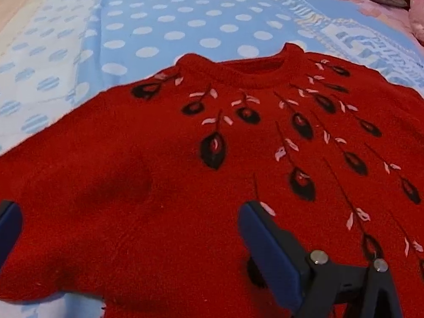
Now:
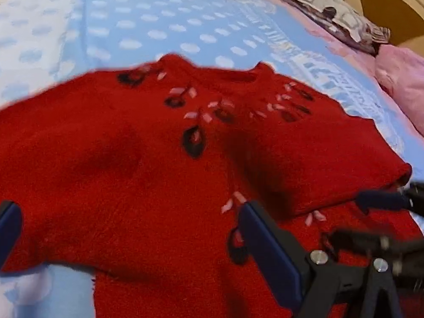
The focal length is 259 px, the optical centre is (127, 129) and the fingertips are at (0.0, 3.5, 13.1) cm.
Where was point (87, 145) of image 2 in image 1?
[100, 169]
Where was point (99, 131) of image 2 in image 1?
[113, 154]
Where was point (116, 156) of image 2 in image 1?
[129, 178]
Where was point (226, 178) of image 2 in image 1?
[249, 187]
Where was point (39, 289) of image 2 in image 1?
[53, 316]
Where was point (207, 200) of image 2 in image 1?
[227, 214]
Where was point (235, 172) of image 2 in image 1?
[260, 178]
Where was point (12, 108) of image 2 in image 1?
[30, 140]
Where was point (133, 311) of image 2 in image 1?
out of view
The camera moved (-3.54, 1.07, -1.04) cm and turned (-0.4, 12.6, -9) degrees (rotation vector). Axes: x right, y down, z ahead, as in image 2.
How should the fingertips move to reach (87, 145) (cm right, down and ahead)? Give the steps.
Match in image 1: (100, 169)
Lens distortion: small
Corrected for the turn = (100, 169) rotated by (0.4, -12.6, 9) degrees = (34, 160)
Parallax in x = 34 - 87 = -53 px
Pixels from centre = 34 - 127 = -93 px
Depth = (focal length · move right - pixels from centre · move ahead) / parallax = (259 · (-3.54) - (-93) · (-1.04)) / (-53) = (-916.86 - 96.72) / (-53) = -1013.58 / (-53) = 19.1 cm
Right of the camera = (x - centre x) · depth / focal length = (87 - 127) · 19.1 / 259 = -2.9 cm
Down from the camera = (y - centre y) · depth / focal length = (145 - 129) · 19.1 / 259 = 1.2 cm
Offset = (right, down, depth) - fingertips = (-2.9, 1.2, 19.1) - (0.0, 3.5, 13.1) = (-2.9, -2.3, 6.0) cm
Is that point where the fingertips would close? no
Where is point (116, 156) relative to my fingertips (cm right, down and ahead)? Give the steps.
Match in image 1: (129, 178)
Lens distortion: small
Corrected for the turn = (129, 178) rotated by (0.4, -12.6, 9) degrees = (64, 173)
Parallax in x = 64 - 116 = -52 px
Pixels from centre = 64 - 127 = -63 px
Depth = (focal length · move right - pixels from centre · move ahead) / parallax = (259 · (-3.54) - (-63) · (-1.04)) / (-52) = (-916.86 - 65.52) / (-52) = -982.38 / (-52) = 18.9 cm
Right of the camera = (x - centre x) · depth / focal length = (116 - 127) · 18.9 / 259 = -0.8 cm
Down from the camera = (y - centre y) · depth / focal length = (156 - 129) · 18.9 / 259 = 2.0 cm
Offset = (right, down, depth) - fingertips = (-0.8, 2.0, 18.9) - (0.0, 3.5, 13.1) = (-0.8, -1.5, 5.8) cm
Is that point where the fingertips would close? no
